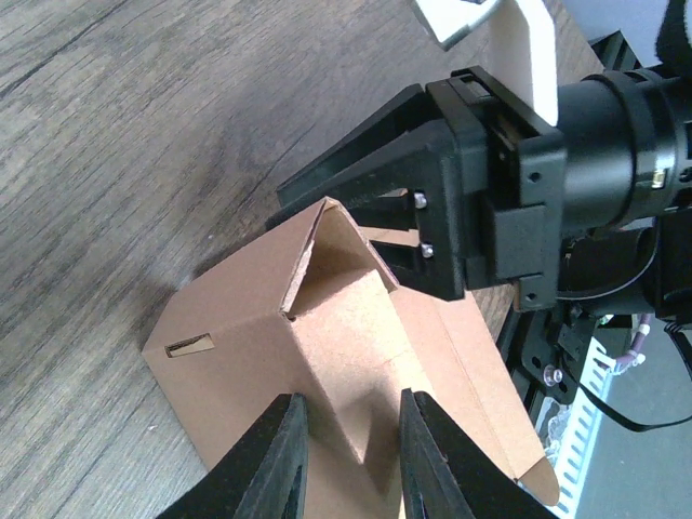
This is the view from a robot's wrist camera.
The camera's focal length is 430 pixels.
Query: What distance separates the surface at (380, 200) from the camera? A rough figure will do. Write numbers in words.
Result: twenty centimetres
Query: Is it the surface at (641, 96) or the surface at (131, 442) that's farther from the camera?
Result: the surface at (131, 442)
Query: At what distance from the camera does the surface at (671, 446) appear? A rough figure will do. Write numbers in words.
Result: forty centimetres
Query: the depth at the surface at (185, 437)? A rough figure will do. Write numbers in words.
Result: nineteen centimetres
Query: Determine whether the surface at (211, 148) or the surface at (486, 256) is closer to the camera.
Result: the surface at (486, 256)
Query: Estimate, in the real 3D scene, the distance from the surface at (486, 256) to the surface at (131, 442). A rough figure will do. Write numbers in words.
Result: seventeen centimetres
